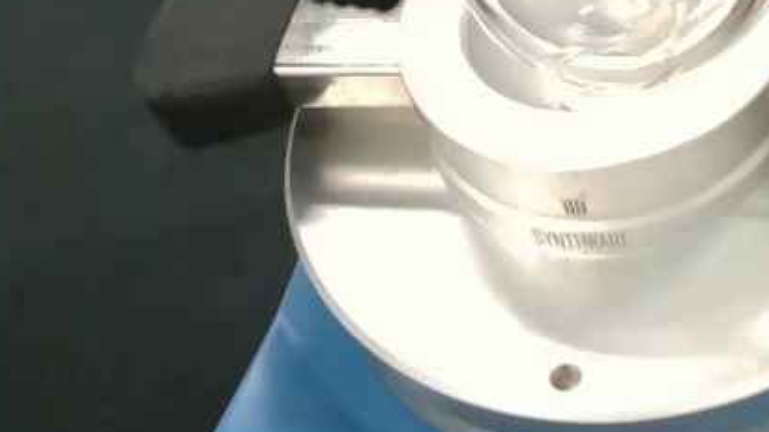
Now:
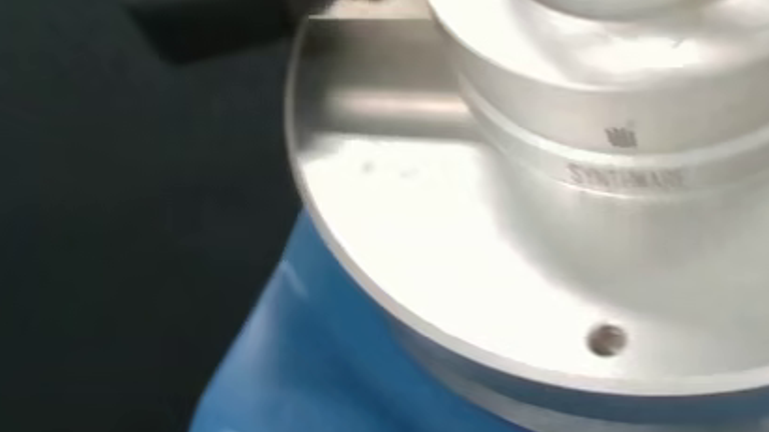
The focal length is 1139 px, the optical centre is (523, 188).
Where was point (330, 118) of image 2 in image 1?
[323, 191]
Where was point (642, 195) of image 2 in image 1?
[593, 254]
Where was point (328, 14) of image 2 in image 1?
[320, 102]
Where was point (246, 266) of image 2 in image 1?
[234, 322]
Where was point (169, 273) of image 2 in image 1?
[163, 330]
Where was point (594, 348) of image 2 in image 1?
[555, 384]
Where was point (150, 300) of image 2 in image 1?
[146, 355]
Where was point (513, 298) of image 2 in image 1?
[486, 342]
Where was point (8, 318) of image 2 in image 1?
[12, 375]
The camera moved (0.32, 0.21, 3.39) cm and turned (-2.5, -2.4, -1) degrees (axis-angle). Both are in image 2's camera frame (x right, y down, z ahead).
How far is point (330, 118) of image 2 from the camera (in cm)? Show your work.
Same point in image 1: (323, 191)
Lens distortion: small
Without the rotation = (323, 191) rotated by (2.5, 2.4, 1) degrees = (372, 138)
Shift in x = 372 - 330 = 42 px
Pixels from centre = 372 - 523 = -151 px
Depth = (focal length × move right - pixels from centre × move ahead) / shift = (1139 × 0.32 - (-151) × 3.39) / 42 = (364.48 - (-511.89)) / 42 = 876.37 / 42 = 20.9 cm
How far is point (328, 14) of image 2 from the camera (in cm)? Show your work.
Same point in image 1: (320, 102)
Lens distortion: small
Without the rotation = (320, 102) rotated by (2.5, 2.4, 1) degrees = (370, 49)
Shift in x = 370 - 328 = 42 px
Pixels from centre = 370 - 523 = -153 px
Depth = (focal length × move right - pixels from centre × move ahead) / shift = (1139 × 0.32 - (-153) × 3.39) / 42 = (364.48 - (-518.67)) / 42 = 883.15 / 42 = 21.0 cm
